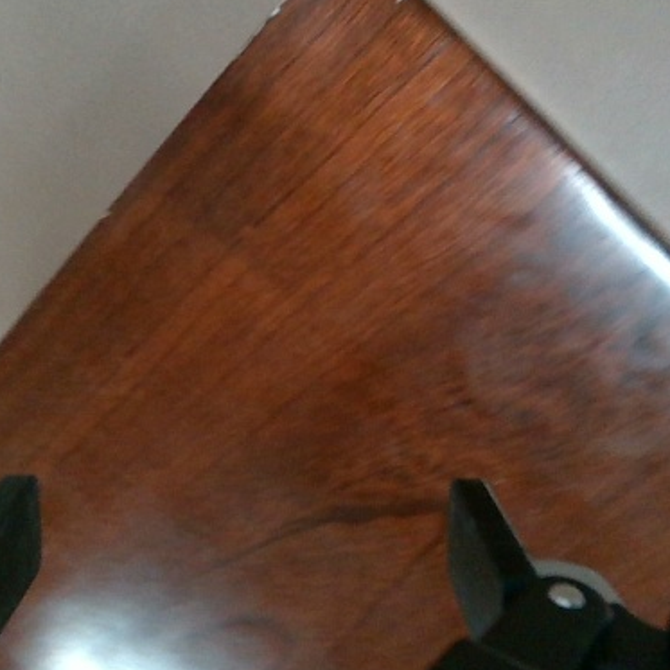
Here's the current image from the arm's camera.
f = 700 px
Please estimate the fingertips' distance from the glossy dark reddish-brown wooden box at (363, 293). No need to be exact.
9 centimeters

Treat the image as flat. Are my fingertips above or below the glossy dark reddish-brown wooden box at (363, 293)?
below

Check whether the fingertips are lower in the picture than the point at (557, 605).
no

